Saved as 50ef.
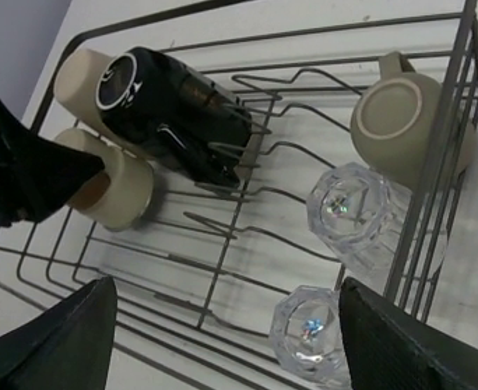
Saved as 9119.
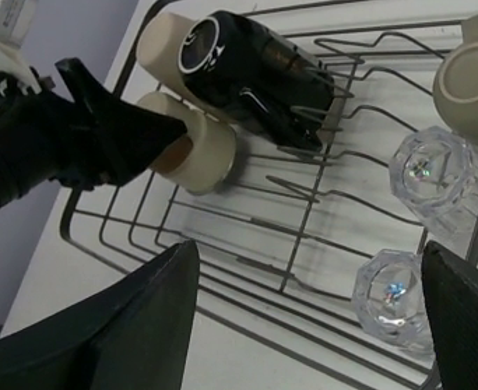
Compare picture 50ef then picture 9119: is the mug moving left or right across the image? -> right
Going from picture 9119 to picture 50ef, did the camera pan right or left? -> right
